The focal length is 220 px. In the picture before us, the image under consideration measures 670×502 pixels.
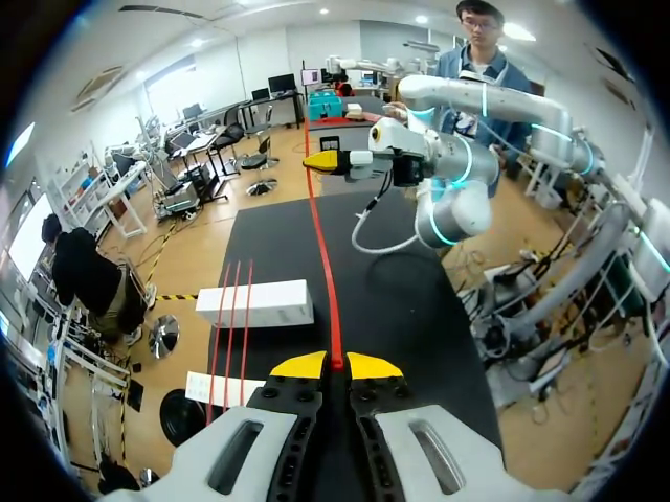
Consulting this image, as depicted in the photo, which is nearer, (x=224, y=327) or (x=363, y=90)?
(x=224, y=327)

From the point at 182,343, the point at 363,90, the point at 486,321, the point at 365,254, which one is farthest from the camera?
the point at 363,90

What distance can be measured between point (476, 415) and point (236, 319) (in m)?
0.62

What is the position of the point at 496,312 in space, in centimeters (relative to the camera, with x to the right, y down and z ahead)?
(82.0, 28.0, 92.7)

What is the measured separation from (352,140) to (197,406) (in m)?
1.93

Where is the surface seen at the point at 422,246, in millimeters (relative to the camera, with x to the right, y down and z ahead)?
(266, -40, 683)

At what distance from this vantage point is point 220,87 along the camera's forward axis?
10.870 ft

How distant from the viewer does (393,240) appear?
2.316ft

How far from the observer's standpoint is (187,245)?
1.89 meters

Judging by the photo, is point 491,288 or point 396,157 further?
point 491,288

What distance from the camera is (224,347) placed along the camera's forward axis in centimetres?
48.4

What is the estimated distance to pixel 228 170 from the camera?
9.195 ft

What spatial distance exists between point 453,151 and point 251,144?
13.534 feet

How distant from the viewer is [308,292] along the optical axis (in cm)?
49.0

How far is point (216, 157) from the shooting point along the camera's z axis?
3182mm

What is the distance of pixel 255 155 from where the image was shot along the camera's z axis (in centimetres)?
217.6

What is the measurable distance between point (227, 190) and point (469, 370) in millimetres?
2972

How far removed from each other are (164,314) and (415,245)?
1.90 meters

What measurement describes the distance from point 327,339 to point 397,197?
0.63m

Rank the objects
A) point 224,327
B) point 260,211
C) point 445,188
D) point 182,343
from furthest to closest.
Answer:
1. point 182,343
2. point 260,211
3. point 224,327
4. point 445,188

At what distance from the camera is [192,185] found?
2.10 m

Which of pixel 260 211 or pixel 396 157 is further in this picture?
pixel 260 211

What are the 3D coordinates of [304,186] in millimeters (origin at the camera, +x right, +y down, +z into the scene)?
(-410, -825, 2422)
